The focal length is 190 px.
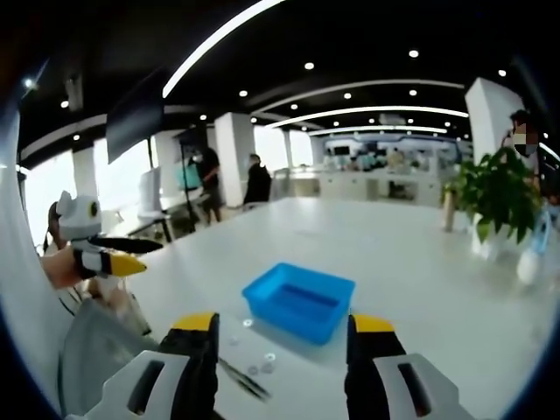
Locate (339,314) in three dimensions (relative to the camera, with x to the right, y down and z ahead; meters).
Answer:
(0.088, 0.138, 0.249)

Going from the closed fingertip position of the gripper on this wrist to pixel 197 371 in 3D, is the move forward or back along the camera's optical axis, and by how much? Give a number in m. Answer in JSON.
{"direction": "back", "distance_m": 0.079}

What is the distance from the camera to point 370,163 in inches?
182.95

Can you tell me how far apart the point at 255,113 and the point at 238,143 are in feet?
3.380

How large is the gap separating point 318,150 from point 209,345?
219.11 inches

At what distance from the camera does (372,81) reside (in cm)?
242.8

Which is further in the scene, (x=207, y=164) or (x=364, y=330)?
(x=207, y=164)

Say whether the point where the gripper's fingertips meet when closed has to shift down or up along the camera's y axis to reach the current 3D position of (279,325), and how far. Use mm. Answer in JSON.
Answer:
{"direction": "down", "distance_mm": 111}

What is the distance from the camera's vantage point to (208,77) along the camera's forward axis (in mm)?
2109

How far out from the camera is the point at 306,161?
16.745 feet

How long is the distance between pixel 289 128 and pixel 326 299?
5269 mm

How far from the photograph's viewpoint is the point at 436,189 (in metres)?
1.808

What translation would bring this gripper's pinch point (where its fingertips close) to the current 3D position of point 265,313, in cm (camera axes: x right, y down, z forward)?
(-3.3, 9.5, 17.1)

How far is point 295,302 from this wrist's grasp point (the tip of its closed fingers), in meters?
0.235

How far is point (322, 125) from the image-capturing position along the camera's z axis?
16.205 ft

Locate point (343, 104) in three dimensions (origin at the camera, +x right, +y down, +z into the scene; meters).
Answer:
(1.562, -3.039, 3.833)

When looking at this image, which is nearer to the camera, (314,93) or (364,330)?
(364,330)

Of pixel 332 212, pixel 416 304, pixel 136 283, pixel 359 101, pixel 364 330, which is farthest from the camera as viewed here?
pixel 359 101

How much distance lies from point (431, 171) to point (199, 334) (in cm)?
348.5

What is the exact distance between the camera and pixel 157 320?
0.289 m

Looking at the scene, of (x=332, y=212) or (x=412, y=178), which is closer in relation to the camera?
(x=332, y=212)

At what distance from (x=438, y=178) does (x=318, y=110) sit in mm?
3580

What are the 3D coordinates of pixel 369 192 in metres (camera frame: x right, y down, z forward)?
(1.335, -0.470, 2.581)

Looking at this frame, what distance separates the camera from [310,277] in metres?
0.355

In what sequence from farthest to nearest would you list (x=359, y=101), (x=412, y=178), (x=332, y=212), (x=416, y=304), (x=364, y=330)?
(x=359, y=101) > (x=412, y=178) > (x=332, y=212) > (x=416, y=304) > (x=364, y=330)

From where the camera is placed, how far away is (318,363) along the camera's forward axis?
0.207 metres

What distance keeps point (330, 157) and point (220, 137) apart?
3.235m
